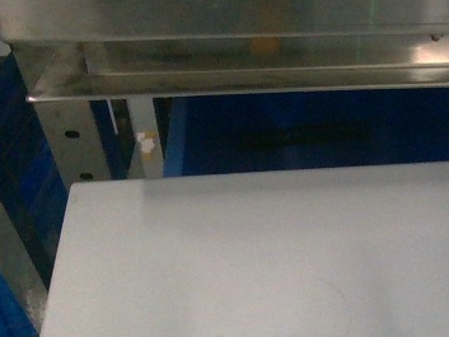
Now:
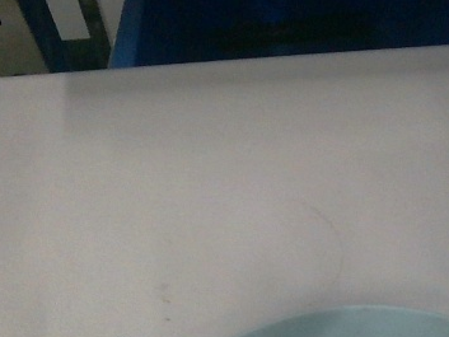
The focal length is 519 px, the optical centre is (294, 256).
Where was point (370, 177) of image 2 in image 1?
[373, 260]
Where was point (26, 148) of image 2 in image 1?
[114, 233]
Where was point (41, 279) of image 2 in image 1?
[130, 329]
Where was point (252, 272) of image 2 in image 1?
[286, 328]
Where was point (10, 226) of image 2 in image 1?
[106, 291]
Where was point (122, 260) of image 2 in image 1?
[190, 317]
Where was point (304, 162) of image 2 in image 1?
[324, 248]
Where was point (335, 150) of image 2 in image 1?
[347, 240]
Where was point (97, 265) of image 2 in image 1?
[171, 320]
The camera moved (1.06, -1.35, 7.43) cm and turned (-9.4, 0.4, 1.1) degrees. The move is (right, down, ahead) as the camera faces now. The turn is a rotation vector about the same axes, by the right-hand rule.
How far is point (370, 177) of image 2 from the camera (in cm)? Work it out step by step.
Match in image 1: (373, 260)
Lens distortion: small
Without the rotation = (373, 260) rotated by (9.4, -0.4, -1.1) degrees = (369, 173)
Parallax in y = 173 - 177 = -4 px, too small to triangulate
Depth ≈ 23.5 cm
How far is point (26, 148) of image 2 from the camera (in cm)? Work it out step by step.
Match in image 1: (114, 233)
Lens distortion: small
Without the rotation = (114, 233) rotated by (9.4, -0.4, -1.1) degrees = (105, 150)
Parallax in x = 105 - 26 = 79 px
Pixels from centre = 105 - 294 = -189 px
Depth = (focal length · move right - pixels from centre · move ahead) / parallax = (519 · 1.06 - (-189) · 7.43) / 79 = (550.14 - (-1404.27)) / 79 = 1954.41 / 79 = 24.7 cm
